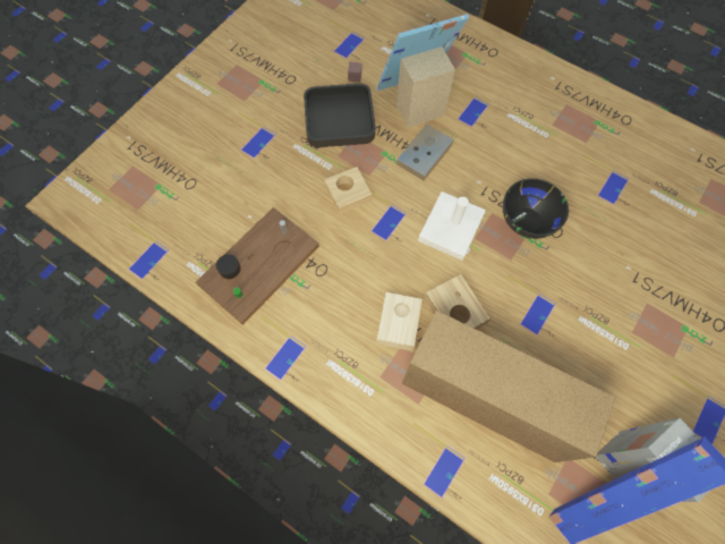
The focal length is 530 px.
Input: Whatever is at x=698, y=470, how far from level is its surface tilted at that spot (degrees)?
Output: 58
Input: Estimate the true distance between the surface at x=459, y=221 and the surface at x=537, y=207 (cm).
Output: 14.9
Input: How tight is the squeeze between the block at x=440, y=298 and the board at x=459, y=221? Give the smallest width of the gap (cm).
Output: 3.7
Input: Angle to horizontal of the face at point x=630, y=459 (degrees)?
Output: 90
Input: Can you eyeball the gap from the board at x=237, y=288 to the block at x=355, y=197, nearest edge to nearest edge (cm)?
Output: 6.7
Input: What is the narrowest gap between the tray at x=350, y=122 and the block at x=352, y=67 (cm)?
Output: 2.2
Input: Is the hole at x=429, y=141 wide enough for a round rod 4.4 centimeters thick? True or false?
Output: False
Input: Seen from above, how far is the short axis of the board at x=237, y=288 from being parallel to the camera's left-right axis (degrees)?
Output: 39
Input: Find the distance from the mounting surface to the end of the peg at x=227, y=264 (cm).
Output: 1.9
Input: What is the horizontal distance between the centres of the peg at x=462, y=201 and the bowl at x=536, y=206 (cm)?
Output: 12.6
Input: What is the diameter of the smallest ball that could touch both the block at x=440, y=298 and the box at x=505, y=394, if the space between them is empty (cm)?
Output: 1.5
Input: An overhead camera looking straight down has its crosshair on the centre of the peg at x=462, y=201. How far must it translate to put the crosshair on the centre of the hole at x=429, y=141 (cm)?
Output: 16.5
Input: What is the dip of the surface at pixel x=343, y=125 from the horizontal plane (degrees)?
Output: 0
